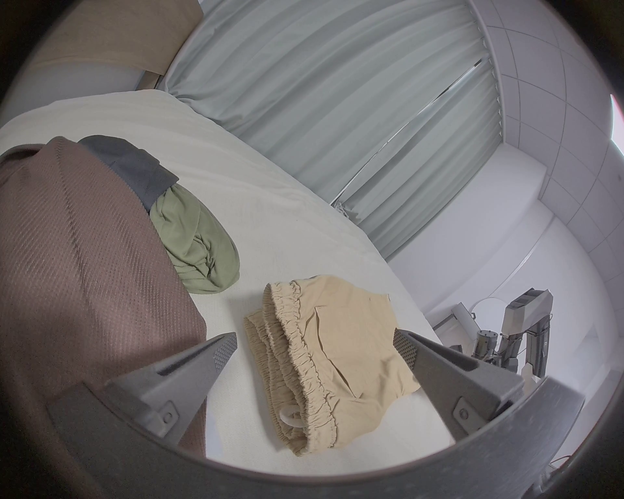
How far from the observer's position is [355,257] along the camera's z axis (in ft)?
2.279

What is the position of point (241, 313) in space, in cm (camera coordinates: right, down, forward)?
(-7.8, 7.1, 17.3)

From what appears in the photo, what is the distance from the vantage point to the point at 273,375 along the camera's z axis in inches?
4.88

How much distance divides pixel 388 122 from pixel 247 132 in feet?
3.232

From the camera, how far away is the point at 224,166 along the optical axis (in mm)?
391

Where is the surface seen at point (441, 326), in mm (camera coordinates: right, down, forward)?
(1807, 1066, 1853)

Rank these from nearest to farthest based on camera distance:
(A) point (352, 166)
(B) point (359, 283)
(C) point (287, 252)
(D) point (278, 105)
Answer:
(C) point (287, 252), (B) point (359, 283), (D) point (278, 105), (A) point (352, 166)

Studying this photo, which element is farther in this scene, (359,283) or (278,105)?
(278,105)

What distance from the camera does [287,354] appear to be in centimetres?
12.3

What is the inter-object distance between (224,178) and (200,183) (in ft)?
0.309

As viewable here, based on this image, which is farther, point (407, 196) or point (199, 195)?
point (407, 196)

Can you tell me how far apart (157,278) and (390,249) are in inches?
89.24

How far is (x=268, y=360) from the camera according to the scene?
13.2 centimetres

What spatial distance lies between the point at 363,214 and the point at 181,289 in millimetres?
1623

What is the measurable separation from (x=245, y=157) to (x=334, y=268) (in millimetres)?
570

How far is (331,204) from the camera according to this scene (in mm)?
1400

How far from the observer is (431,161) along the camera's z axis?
129.8 cm

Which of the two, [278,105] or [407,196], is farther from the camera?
[407,196]

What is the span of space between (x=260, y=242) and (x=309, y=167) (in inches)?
39.88

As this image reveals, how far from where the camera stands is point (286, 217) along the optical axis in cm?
45.1

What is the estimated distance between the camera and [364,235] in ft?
5.114

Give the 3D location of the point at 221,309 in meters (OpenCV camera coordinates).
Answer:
(-0.095, 0.062, 0.158)

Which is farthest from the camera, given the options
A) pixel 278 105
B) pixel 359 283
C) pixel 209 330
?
pixel 278 105
